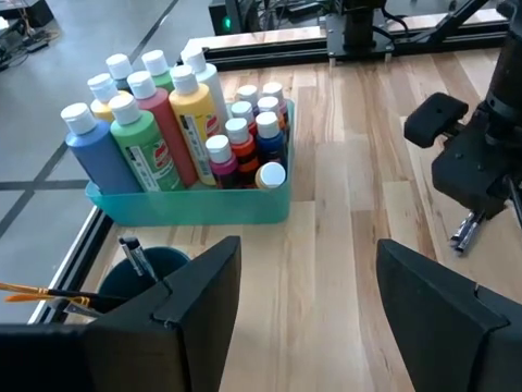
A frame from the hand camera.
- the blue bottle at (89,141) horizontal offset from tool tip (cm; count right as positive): -21
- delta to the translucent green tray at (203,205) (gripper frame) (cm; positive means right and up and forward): -10, -10, 30
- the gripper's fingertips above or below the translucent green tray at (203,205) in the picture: below
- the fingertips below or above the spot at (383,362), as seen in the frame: above
